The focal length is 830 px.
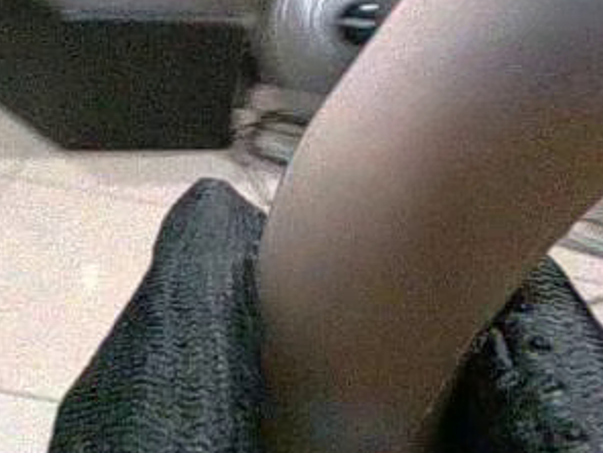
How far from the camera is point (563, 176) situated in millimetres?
63

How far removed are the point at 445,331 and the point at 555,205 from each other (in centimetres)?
1.3

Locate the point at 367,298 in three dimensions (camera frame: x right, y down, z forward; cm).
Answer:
(0.5, 0.6, 6.6)

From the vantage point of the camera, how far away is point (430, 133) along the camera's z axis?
6.2 cm

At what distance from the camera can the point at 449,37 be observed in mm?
62

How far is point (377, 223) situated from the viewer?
2.53 inches

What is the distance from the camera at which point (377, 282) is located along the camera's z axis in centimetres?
6.5

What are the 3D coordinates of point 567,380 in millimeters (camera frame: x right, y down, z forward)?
(20, 11, 64)

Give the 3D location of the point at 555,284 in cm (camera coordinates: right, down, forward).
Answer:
(2.2, 0.5, 7.4)

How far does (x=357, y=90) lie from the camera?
6.7cm

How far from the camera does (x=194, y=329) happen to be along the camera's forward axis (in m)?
0.065

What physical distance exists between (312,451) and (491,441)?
0.64 inches

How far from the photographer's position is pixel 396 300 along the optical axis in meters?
0.065

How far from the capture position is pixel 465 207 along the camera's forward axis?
2.46 inches

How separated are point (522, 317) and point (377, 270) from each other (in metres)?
0.014

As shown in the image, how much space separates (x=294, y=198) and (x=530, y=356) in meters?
0.023
